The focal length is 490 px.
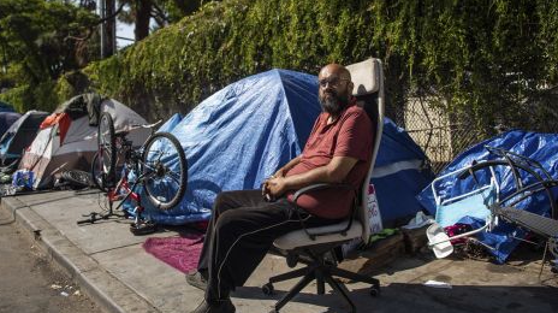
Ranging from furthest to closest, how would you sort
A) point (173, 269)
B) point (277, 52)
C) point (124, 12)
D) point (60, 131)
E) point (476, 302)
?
1. point (124, 12)
2. point (60, 131)
3. point (277, 52)
4. point (173, 269)
5. point (476, 302)

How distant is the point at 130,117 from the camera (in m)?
8.92

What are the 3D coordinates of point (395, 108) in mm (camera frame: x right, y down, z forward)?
(1531, -627, 6452)

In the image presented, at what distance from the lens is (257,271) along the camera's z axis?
4426 millimetres

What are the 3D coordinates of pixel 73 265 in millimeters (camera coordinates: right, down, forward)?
(-1957, 1037, 4776)

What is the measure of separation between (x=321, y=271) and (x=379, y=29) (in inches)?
143

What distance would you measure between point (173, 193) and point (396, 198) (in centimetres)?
248

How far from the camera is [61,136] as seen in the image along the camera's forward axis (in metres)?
9.18

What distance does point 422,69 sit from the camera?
5895 mm

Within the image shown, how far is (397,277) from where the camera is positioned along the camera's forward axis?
13.5 feet

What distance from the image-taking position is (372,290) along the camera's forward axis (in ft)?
12.1

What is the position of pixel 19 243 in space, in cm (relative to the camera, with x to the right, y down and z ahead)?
(-322, 108, 622)

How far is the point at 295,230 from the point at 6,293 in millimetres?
2831

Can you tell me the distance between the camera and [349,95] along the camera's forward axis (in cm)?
356

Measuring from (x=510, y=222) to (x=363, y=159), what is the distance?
4.98ft

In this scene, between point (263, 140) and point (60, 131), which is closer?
point (263, 140)

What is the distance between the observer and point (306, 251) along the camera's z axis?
342 cm

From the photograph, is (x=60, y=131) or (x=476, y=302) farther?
(x=60, y=131)

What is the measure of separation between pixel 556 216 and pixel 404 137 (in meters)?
1.95

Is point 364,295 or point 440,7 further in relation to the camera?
point 440,7

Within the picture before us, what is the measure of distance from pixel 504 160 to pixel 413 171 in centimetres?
139

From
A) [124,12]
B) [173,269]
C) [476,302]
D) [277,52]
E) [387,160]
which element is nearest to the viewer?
[476,302]

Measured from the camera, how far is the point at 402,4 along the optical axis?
5.87 meters
